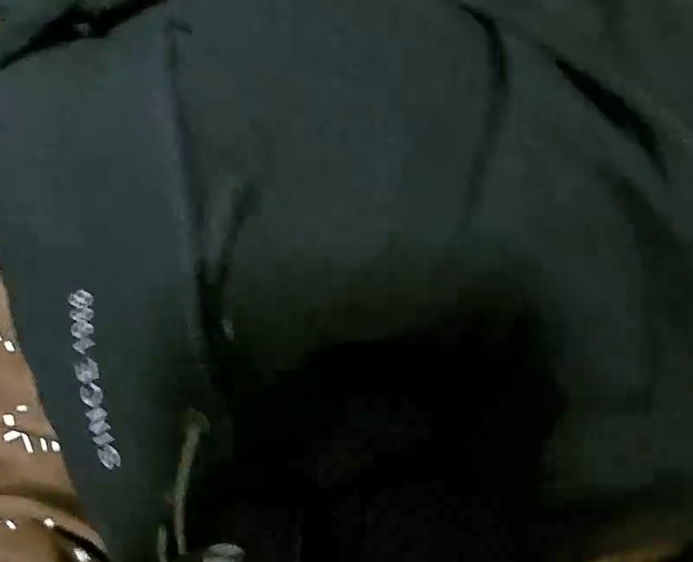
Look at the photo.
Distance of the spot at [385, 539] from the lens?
About 8.4cm.

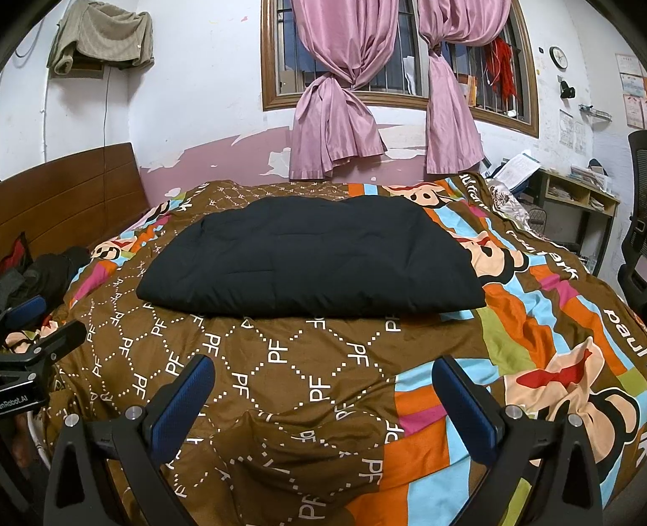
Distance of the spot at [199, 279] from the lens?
About 34.2cm.

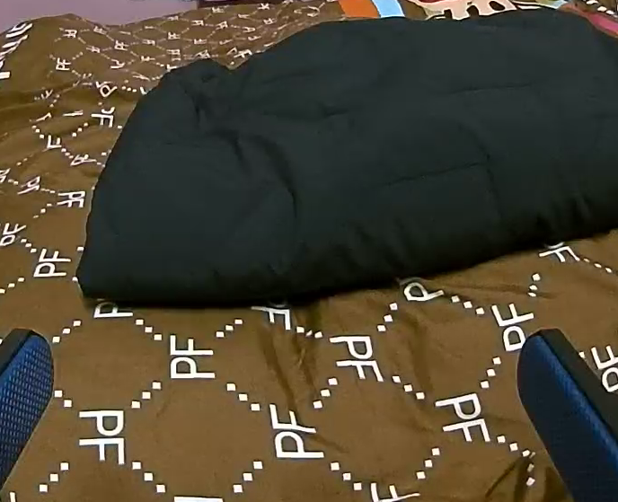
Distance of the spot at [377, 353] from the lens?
About 33.9cm.

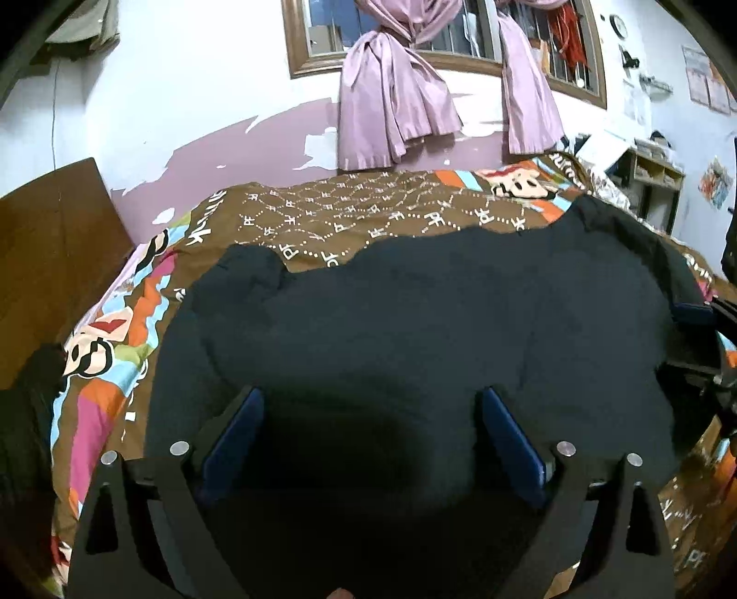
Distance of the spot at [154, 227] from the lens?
About 90.3cm.

